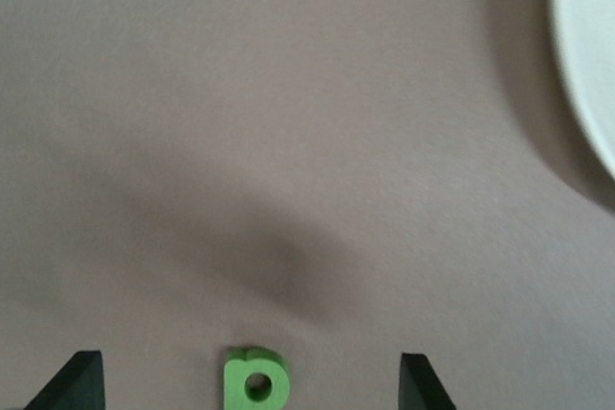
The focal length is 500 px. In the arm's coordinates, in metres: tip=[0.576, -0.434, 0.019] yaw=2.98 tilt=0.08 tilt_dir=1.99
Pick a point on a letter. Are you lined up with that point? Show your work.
Letter: at (251, 389)
Going straight down, the gripper lands at: (252, 352)
Gap right in the image ≈ -0.001 m
Gap up in the image ≈ -0.016 m
Image right, in the arm's axes = (cos(yaw), sin(yaw)) = (cos(2.98), sin(2.98)) = (-0.987, 0.161)
Image up, in the arm's axes = (-sin(yaw), cos(yaw)) = (-0.161, -0.987)
Move = gap right × image right + gap up × image up = -0.001 × (-0.987, 0.161) + (-0.016) × (-0.161, -0.987) = (0.004, 0.016) m
New position = tip + move = (0.576, -0.434) + (0.004, 0.016) = (0.580, -0.418) m
Length of the move = √(0.004² + 0.016²) = 0.016 m
Lined up (within 0.02 m)? 0.016 < 0.02, so yes
